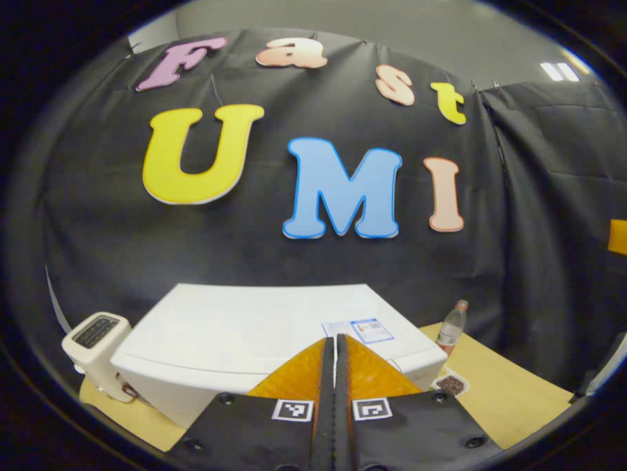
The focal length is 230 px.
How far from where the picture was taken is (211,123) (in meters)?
0.512

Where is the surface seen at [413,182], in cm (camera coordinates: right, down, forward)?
(33.0, -20.6, 67.4)

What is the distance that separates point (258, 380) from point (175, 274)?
18.41 inches

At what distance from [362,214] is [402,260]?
22.4 centimetres

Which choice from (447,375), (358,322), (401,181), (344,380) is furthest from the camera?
(401,181)

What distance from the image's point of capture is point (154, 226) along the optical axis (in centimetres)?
49.2

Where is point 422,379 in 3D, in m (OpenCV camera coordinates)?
(0.138, 0.215, 0.208)

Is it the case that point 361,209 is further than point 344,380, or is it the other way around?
point 361,209

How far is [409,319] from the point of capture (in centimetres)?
70.9

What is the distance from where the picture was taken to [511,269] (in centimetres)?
67.8

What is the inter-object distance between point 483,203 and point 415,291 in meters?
0.536

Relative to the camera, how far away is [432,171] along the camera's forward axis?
68.7 cm

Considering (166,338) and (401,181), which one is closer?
(166,338)

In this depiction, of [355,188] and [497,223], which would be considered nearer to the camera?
[355,188]

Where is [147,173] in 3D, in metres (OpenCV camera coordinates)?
(-0.465, -0.197, 0.469)

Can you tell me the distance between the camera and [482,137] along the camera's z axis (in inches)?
29.10

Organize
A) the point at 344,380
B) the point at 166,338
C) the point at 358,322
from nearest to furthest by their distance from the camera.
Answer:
the point at 344,380, the point at 166,338, the point at 358,322

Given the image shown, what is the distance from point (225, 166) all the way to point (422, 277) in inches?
29.23

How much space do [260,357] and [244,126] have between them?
60.8cm

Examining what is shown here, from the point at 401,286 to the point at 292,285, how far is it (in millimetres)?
366

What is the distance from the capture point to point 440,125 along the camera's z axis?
681 millimetres

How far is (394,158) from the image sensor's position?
2.113 feet

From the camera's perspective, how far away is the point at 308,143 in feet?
1.914
